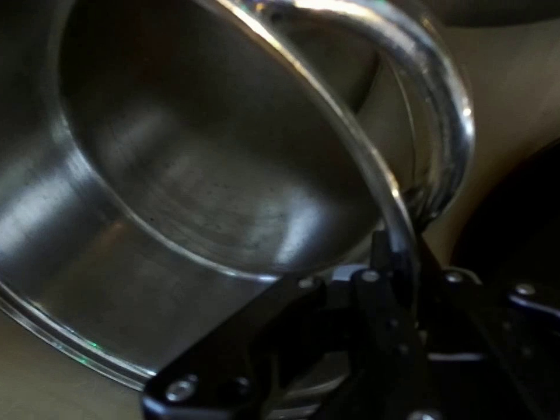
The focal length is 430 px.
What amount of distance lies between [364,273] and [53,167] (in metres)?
0.210

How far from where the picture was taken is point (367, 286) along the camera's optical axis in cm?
12.1

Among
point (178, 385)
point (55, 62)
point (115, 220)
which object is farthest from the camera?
point (115, 220)

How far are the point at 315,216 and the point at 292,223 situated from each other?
0.053 ft

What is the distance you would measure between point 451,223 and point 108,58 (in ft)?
0.703

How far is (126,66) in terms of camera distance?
0.234 m

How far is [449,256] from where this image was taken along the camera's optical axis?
266mm

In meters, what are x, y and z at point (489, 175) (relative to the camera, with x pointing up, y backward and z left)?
(0.020, -0.235, -0.119)

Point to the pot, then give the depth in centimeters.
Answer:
[217, 135], 24.9 centimeters

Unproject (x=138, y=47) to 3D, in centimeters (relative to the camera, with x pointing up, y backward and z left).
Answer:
(8.3, -22.5, 7.2)

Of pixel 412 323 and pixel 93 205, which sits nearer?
pixel 412 323

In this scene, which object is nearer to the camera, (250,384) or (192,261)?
(250,384)

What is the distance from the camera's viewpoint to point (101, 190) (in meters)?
0.277

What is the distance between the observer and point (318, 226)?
0.257 meters

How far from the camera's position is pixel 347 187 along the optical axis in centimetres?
23.6

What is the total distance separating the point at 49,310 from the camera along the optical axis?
0.263 meters

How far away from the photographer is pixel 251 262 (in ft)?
0.925

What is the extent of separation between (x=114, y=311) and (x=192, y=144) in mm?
115
